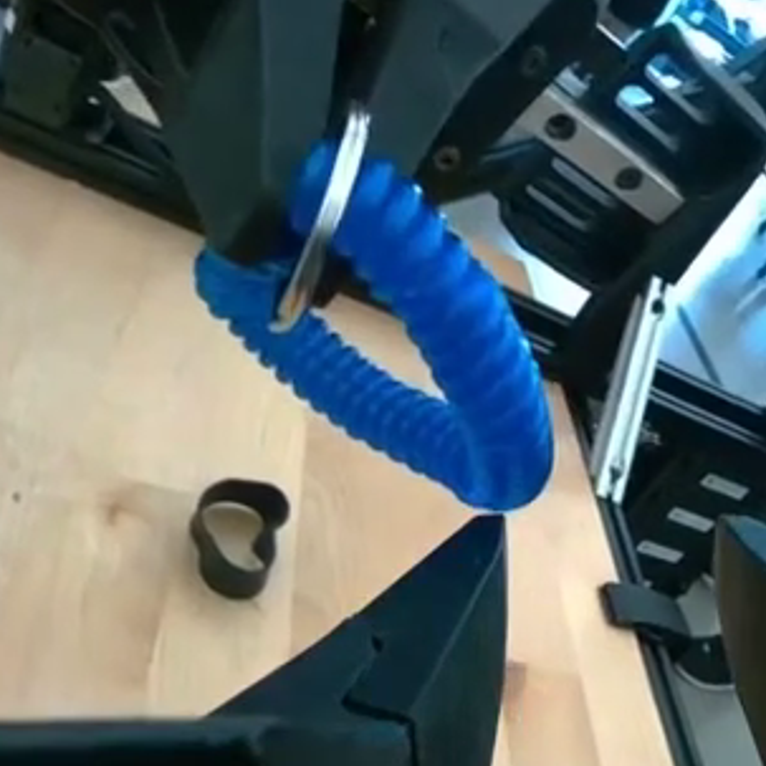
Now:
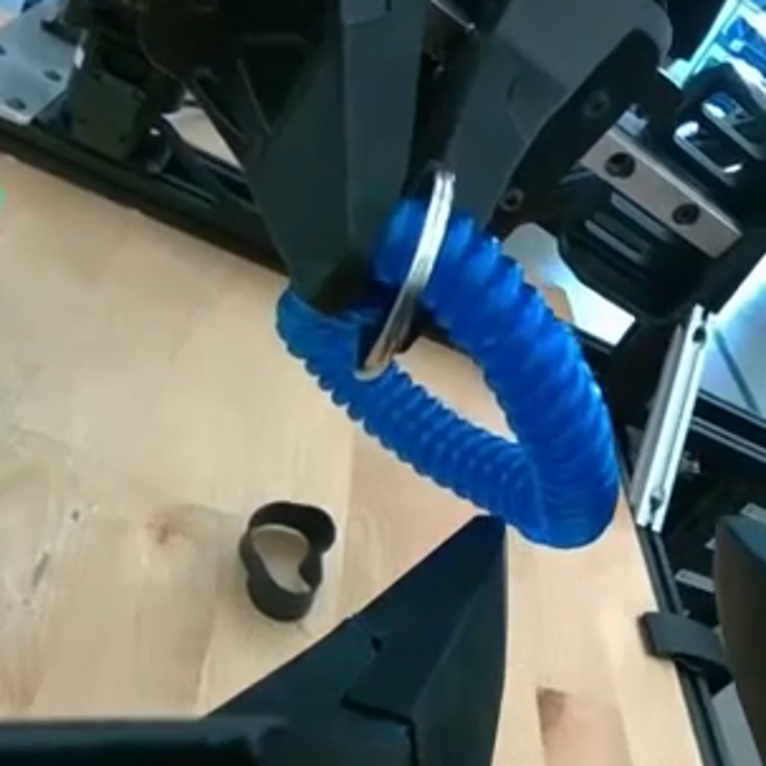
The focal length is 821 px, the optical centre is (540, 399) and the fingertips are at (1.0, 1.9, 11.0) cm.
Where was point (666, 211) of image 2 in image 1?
[608, 175]
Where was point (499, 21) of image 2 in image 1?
out of view
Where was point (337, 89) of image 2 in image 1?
[253, 29]
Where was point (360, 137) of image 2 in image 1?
[276, 87]
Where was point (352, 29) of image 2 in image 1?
out of view
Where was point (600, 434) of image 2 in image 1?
[531, 389]
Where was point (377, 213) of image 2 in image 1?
[294, 158]
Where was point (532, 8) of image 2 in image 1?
out of view
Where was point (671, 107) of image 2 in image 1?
[612, 68]
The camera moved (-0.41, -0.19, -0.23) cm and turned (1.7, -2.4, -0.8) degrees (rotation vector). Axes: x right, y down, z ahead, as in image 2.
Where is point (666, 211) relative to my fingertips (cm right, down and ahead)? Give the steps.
In image 1: (608, 175)
Lens distortion: small, but the point shifts too little to triangulate reliably
Depth by eye ≈ 17.8 cm
Right of the camera = (x - centre x) * depth / focal length = (666 - 540) * 17.8 / 821 = 2.7 cm
Down from the camera = (y - centre y) * depth / focal length = (211 - 399) * 17.8 / 821 = -4.1 cm
From the fingertips = (right, down, depth) - fingertips = (2.7, -4.1, 17.8) - (1.0, 1.9, 11.0) = (1.7, -6.0, 6.8) cm
Would closing now pinch that exact spot? no
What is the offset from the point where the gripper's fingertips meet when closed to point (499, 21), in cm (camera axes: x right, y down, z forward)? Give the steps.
In image 1: out of view, so can't triangulate
Depth by eye ≈ 12.4 cm
Right of the camera = (x - centre x) * depth / focal length = (499 - 540) * 12.4 / 821 = -0.6 cm
Down from the camera = (y - centre y) * depth / focal length = (21 - 399) * 12.4 / 821 = -5.7 cm
From the fingertips = (right, down, depth) - fingertips = (-0.6, -5.7, 12.4) - (1.0, 1.9, 11.0) = (-1.6, -7.6, 1.4) cm
Would closing now pinch that exact spot? no
